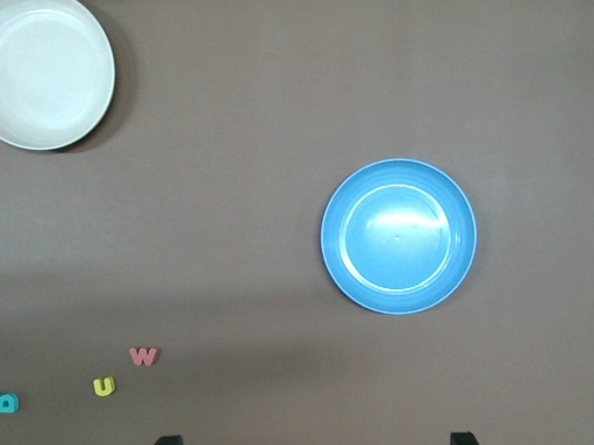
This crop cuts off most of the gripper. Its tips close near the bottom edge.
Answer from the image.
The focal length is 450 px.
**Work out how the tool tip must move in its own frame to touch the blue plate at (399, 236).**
right 80 millimetres, up 62 millimetres and forward 432 millimetres

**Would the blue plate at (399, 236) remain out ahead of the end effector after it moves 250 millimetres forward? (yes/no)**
yes

